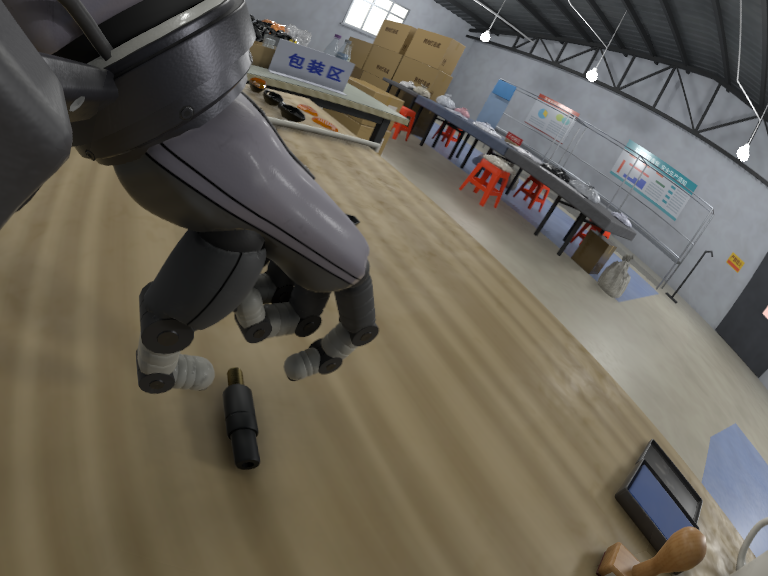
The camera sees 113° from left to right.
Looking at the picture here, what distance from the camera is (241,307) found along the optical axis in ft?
0.532

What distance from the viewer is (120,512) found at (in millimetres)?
129

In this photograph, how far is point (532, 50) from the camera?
9.224 m

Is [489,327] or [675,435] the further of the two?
[675,435]

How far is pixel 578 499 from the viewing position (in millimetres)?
254

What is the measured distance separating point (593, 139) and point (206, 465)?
10.825m

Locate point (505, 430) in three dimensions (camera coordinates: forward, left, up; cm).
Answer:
(29.0, -9.8, -11.5)

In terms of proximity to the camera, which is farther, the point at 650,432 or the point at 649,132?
the point at 649,132

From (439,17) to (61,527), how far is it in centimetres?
1328.6

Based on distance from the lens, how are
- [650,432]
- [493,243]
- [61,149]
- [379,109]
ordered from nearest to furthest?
[61,149], [650,432], [379,109], [493,243]

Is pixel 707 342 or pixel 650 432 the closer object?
pixel 650 432

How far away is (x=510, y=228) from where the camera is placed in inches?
153.33

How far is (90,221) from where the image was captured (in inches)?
10.45

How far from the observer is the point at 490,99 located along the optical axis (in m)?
8.415

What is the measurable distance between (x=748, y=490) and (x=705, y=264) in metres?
6.815

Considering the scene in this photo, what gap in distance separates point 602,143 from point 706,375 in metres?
7.120

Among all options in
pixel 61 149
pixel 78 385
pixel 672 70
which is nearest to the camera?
pixel 61 149

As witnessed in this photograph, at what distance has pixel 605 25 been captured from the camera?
253.35 inches

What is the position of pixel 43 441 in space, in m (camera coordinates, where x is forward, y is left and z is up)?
(0.130, 0.170, -0.077)

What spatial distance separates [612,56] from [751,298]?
6954 mm

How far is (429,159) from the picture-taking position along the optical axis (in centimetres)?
494.9

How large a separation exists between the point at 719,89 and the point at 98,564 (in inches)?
426.94

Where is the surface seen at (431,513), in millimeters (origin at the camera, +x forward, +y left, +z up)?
(204, -28, -134)
